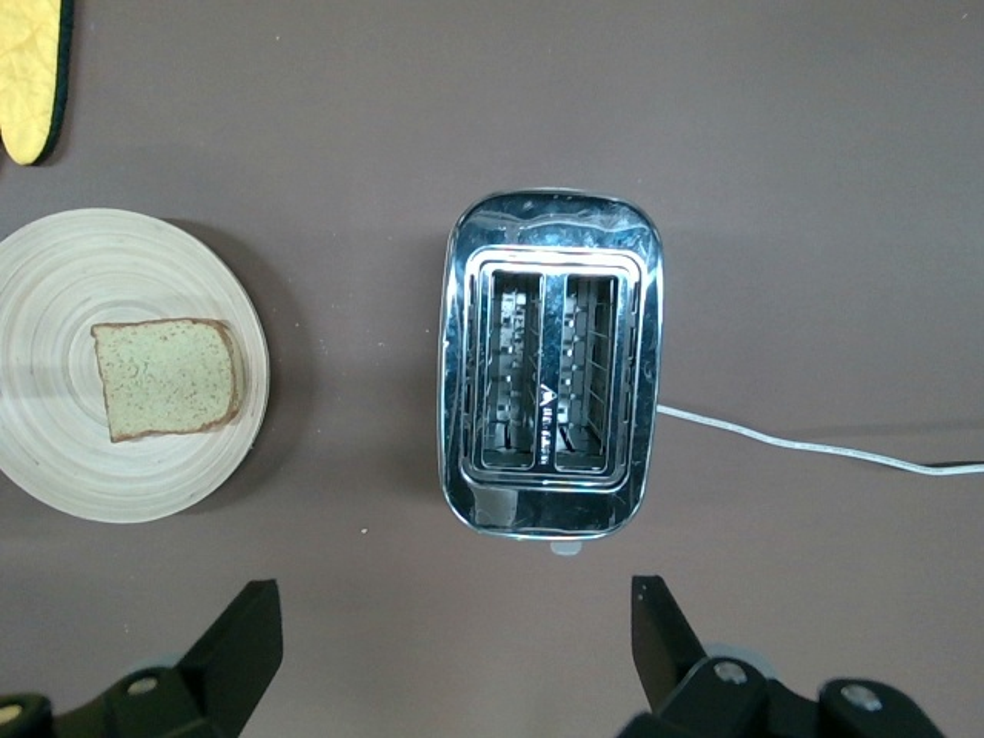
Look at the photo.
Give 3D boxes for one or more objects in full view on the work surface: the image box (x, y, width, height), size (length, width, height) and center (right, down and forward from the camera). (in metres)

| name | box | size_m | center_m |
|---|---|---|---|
| chrome toaster | [438, 189, 225, 352] | [0.241, 0.152, 0.185] | [0.042, -0.009, 0.505] |

